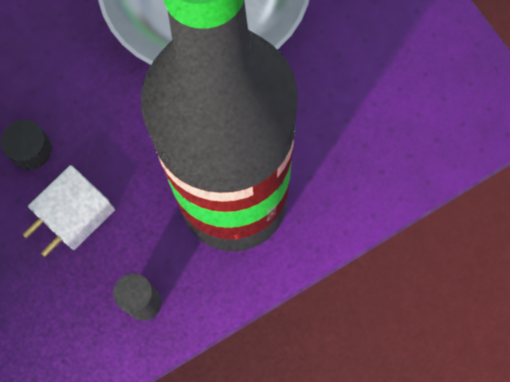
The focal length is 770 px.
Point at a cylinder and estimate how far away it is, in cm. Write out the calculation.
Position in the image: (137, 297)
Edge pixels: (124, 310), (150, 284)
Apparent size = sqrt((150 - 124)**2 + (310 - 284)**2) = 37 px
Actual size ~ 2.3 cm
Depth = focal length * actual size / apparent size = 770 * 2.3 / 37 = 47.9 cm
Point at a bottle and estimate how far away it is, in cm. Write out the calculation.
Position in the image: (222, 122)
Edge pixels: (146, 125), (295, 125)
Apparent size = 295 - 146 = 149 px
Actual size ~ 7.1 cm
Depth = focal length * actual size / apparent size = 770 * 7.1 / 149 = 36.7 cm
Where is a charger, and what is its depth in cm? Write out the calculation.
Position in the image: (69, 209)
Edge pixels: (41, 193), (85, 238)
Apparent size = sqrt((85 - 41)**2 + (238 - 193)**2) = 63 px
Actual size ~ 4.3 cm
Depth = focal length * actual size / apparent size = 770 * 4.3 / 63 = 52.6 cm
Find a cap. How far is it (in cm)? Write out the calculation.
Position in the image: (26, 145)
Edge pixels: (8, 126), (44, 162)
Apparent size = sqrt((44 - 8)**2 + (162 - 126)**2) = 51 px
Actual size ~ 3.6 cm
Depth = focal length * actual size / apparent size = 770 * 3.6 / 51 = 54.4 cm
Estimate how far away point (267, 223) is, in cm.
49.5
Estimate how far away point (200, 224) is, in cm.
48.3
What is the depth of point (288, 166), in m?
0.433
